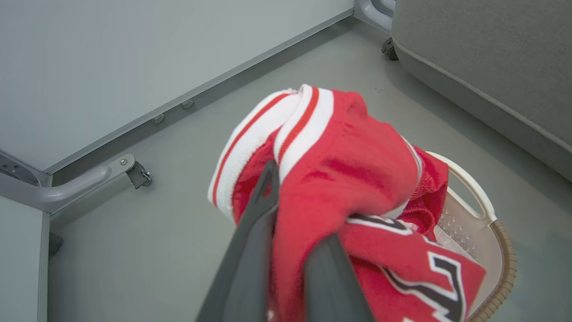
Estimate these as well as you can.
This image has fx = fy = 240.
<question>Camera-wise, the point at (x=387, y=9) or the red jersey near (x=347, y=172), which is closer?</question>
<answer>the red jersey near (x=347, y=172)</answer>
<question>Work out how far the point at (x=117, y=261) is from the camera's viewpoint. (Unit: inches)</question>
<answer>about 18.8 in</answer>
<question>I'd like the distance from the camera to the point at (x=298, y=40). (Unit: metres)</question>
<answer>about 0.654 m</answer>
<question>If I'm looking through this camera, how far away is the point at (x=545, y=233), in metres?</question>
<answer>about 0.378 m</answer>
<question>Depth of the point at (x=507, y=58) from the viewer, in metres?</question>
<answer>about 0.334 m</answer>
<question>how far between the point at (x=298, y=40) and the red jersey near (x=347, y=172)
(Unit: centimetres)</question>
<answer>about 65.2 cm</answer>
